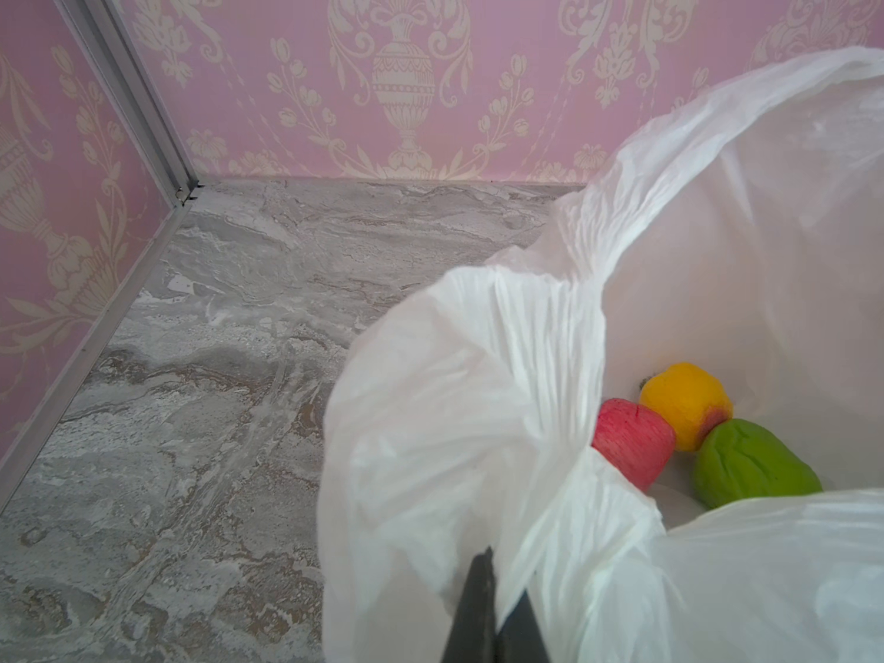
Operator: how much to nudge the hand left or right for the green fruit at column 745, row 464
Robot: Right by 13.9 cm
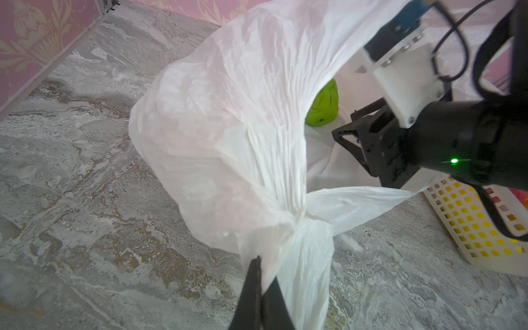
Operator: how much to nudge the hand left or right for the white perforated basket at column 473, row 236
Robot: Right by 30.2 cm
